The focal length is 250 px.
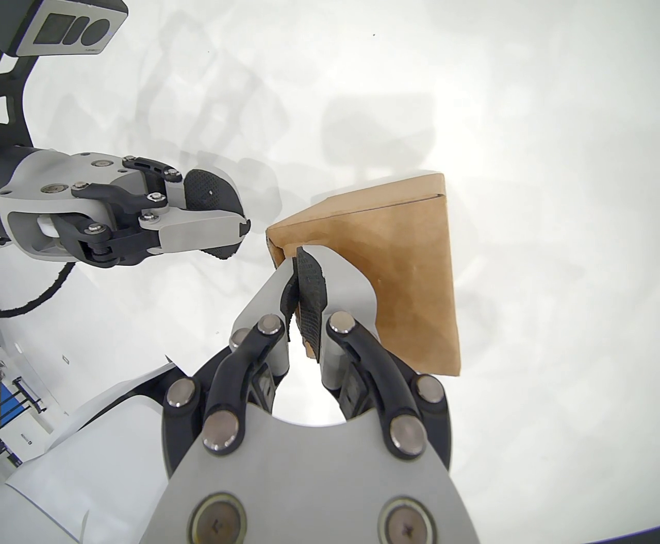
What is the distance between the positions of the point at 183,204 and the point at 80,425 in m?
0.445

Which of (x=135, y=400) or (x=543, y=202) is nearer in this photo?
(x=543, y=202)

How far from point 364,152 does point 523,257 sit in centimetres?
12.7

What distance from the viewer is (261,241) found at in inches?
8.94

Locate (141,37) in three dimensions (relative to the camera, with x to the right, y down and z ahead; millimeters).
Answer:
(-144, -186, 187)

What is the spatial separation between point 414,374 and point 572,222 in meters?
0.150

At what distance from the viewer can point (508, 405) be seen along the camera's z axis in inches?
7.83

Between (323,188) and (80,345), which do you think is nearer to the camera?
(323,188)

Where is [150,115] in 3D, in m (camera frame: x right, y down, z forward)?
(-0.150, -0.132, 0.214)

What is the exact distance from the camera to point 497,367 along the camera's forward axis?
19.0cm

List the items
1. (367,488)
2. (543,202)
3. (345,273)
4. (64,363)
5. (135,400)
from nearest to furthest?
(367,488), (345,273), (543,202), (135,400), (64,363)

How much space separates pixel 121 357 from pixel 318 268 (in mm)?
2601

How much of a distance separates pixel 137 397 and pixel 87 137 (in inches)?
16.16

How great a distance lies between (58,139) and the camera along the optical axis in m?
0.264

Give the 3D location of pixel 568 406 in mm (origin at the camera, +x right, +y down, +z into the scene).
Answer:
(205, 117, 179)

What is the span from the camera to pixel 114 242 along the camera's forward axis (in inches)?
4.91

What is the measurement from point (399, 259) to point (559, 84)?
133 mm

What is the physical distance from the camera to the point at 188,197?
153 millimetres

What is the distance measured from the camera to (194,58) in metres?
0.181

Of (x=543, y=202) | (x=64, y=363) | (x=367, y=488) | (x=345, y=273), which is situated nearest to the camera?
(x=367, y=488)

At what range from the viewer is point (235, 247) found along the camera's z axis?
0.172 m

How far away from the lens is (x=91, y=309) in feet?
6.022

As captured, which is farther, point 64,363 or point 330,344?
point 64,363
